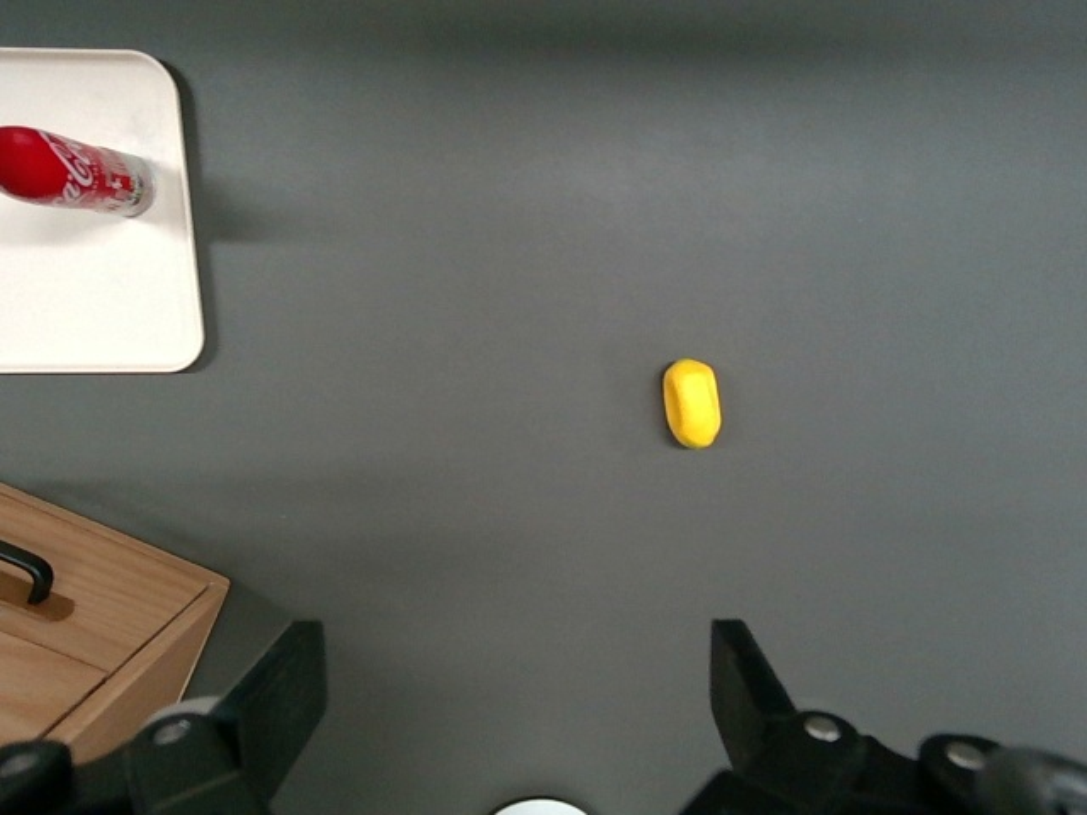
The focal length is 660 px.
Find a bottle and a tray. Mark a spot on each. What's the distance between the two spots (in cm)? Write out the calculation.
Bottle: at (46, 168), depth ≈ 44.2 cm
Tray: at (99, 287), depth ≈ 57.5 cm
Offset across the image ≈ 8.0 cm
Depth offset = 57.5 - 44.2 = 13.3 cm
Distance = √(offset across the image² + depth offset²) = √(8.0² + 13.3²) = 15.5 cm
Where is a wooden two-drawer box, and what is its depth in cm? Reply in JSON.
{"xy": [95, 654], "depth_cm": 48.0}
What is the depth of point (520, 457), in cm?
62.1
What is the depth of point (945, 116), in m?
0.57
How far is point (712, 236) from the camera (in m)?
0.59
